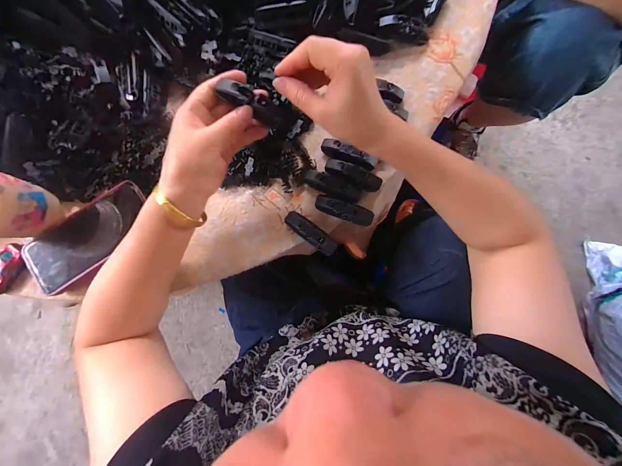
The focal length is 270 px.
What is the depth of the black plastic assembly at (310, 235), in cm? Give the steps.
Endpoints: (287, 214), (335, 252)
True span ≈ 7.5 cm
Apparent span = √((335 - 287)² + (252 - 214)²) = 61 px
Depth = focal length · true span / apparent span = 270 · 7.5 / 61 = 33.2 cm
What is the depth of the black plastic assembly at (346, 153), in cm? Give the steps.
Endpoints: (321, 144), (377, 163)
True span ≈ 7.4 cm
Apparent span = √((377 - 321)² + (163 - 144)²) = 59 px
Depth = focal length · true span / apparent span = 270 · 7.4 / 59 = 33.9 cm
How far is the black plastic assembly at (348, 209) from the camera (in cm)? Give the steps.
Endpoints: (315, 200), (373, 220)
True span ≈ 7.5 cm
Apparent span = √((373 - 315)² + (220 - 200)²) = 61 px
Depth = focal length · true span / apparent span = 270 · 7.5 / 61 = 33.2 cm
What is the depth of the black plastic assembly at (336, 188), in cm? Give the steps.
Endpoints: (305, 174), (359, 200)
True span ≈ 7.4 cm
Apparent span = √((359 - 305)² + (200 - 174)²) = 60 px
Depth = focal length · true span / apparent span = 270 · 7.4 / 60 = 33.3 cm
